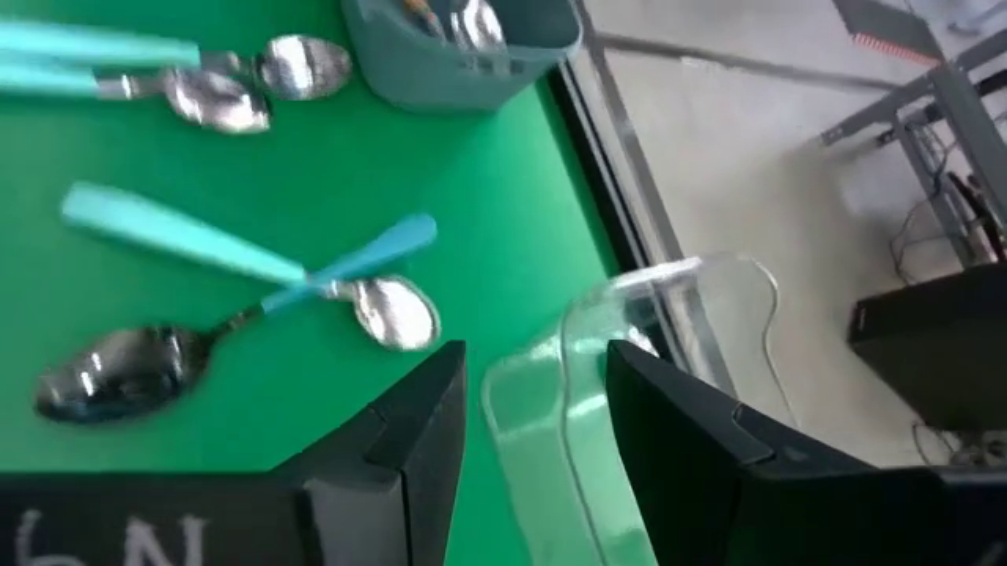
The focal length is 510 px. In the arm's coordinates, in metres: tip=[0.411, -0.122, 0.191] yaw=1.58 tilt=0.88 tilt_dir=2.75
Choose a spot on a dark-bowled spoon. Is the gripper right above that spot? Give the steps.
Dark-bowled spoon: pixel (117, 370)
Spot straight below the gripper: (365, 451)
Offset right in the picture ≈ -0.112 m
Offset up in the picture ≈ 0.024 m
Picture right, in the arm's axes = (cos(yaw), sin(yaw)) = (cos(1.58), sin(1.58)) = (-0.009, 1.000)
Picture up, in the arm's axes = (-sin(yaw), cos(yaw)) = (-1.000, -0.009)
Move = offset right × picture right + offset up × picture up = -0.112 × (-0.009, 1.000) + 0.024 × (-1.000, -0.009) = (-0.023, -0.112) m
Goal = tip + move = (0.411, -0.122) + (-0.023, -0.112) = (0.388, -0.234) m
Distance to move = √((-0.023)² + (-0.112)²) = 0.114 m
Lined up (within 0.02 m)? 0.114 ≥ 0.02, so no
